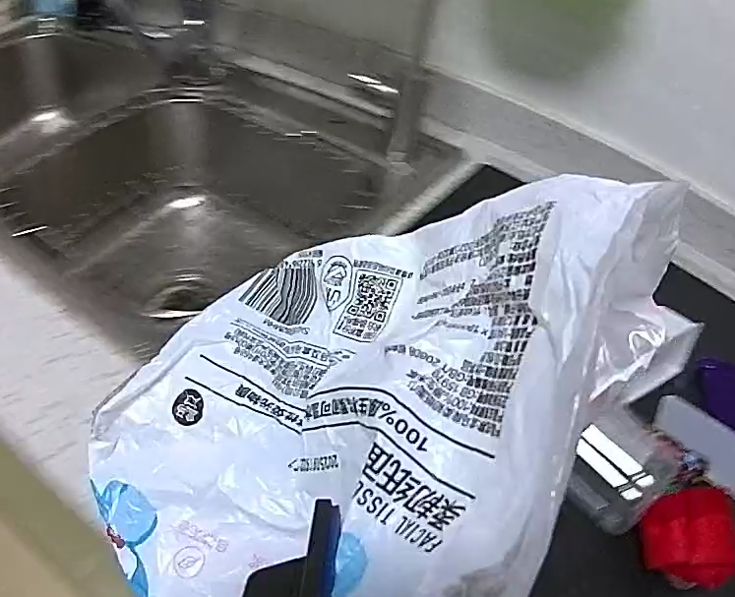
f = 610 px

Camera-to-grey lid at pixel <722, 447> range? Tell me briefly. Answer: Looks like 0.371 m.
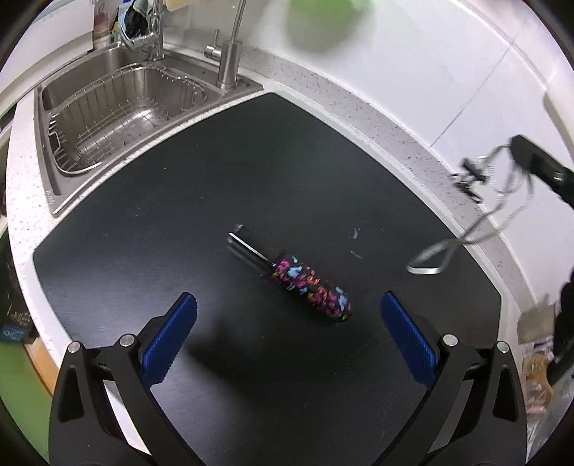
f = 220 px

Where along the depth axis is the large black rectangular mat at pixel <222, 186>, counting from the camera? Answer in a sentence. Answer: It's 0.224 m away.
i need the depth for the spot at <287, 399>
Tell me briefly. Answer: Roughly 0.146 m from the viewpoint.
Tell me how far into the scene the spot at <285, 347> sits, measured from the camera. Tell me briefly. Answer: Around 0.168 m.
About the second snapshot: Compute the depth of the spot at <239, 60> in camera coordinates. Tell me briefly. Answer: Looks like 0.290 m.
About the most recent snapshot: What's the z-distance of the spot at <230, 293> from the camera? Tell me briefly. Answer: Roughly 0.177 m.
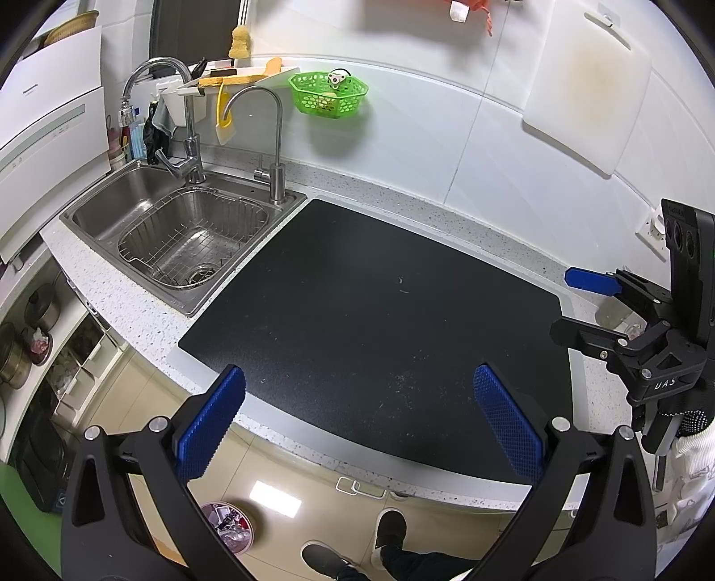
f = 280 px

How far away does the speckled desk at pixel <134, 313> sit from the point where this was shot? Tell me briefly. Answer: Estimated at 0.341 m.
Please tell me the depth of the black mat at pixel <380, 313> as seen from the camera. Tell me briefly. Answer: Looks like 0.430 m.
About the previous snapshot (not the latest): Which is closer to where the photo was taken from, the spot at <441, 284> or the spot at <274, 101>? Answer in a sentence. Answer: I'd say the spot at <441, 284>.
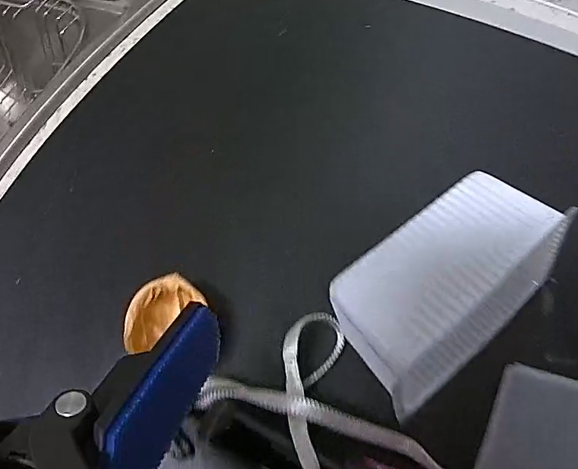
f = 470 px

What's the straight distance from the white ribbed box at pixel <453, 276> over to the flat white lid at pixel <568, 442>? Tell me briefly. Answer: About 0.080 m.
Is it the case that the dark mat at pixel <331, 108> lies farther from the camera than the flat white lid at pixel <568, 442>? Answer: Yes
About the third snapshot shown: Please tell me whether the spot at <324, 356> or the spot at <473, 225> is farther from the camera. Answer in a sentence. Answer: The spot at <473, 225> is deeper.
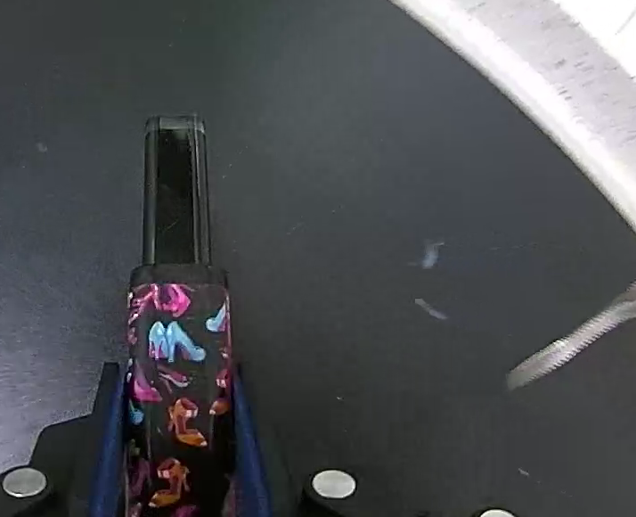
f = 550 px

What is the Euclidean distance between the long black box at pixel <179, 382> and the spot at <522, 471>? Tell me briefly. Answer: ~0.180 m
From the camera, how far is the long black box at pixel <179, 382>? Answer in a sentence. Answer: The depth is 0.108 m.
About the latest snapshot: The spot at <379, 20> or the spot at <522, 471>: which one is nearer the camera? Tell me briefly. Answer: The spot at <522, 471>, I think.
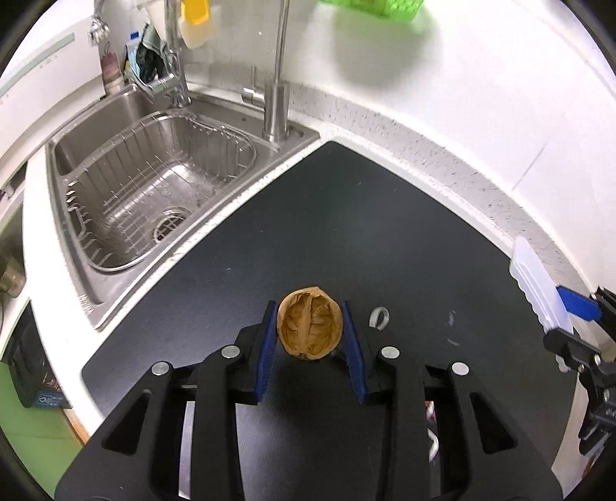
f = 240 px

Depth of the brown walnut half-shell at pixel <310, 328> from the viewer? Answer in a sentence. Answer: It's 0.115 m away.
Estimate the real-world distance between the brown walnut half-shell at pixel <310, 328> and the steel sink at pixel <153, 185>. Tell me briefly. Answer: Roughly 0.507 m.
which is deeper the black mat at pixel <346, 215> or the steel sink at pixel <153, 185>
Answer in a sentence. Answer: The steel sink is deeper.
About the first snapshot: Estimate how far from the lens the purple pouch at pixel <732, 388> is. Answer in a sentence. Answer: That's 0.414 m.
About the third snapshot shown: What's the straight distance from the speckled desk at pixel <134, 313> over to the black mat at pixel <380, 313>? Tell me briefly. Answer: Somewhere around 0.411 m.
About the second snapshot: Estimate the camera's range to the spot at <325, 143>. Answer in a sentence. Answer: I'd estimate 0.309 m.
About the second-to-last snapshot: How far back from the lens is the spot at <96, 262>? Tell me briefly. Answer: Depth: 0.180 m.
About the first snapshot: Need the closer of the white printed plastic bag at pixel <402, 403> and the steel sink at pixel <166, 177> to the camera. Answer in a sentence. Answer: It looks like the white printed plastic bag is nearer.
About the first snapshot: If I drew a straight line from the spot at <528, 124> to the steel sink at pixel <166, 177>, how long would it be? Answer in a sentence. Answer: It's about 0.416 m.
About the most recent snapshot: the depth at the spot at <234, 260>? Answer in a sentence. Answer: The camera is 0.215 m from the spot at <234, 260>.
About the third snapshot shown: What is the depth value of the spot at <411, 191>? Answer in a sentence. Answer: It's 0.591 m away.
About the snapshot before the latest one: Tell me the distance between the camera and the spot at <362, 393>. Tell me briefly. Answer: Looks like 0.203 m.
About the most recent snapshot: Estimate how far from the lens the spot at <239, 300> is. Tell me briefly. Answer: Close to 0.195 m.
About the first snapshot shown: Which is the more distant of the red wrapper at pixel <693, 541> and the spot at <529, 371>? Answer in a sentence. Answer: It would be the red wrapper at pixel <693, 541>.
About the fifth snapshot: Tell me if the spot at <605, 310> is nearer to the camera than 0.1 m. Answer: No
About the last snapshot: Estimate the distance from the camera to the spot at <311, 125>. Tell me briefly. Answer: 0.363 m, roughly.
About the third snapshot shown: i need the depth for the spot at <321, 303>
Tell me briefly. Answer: Estimated at 0.423 m.
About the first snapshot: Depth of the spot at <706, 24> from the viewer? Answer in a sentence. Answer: Its depth is about 0.456 m.
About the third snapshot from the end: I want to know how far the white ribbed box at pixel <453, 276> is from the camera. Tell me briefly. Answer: Somewhere near 0.123 m.
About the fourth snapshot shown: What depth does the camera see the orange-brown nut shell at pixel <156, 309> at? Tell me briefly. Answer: 0.166 m, roughly.
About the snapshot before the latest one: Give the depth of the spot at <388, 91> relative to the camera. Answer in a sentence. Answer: I'd estimate 0.286 m.
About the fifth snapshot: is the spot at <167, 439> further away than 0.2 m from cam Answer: No
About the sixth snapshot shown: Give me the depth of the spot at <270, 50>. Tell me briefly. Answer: 0.322 m, roughly.
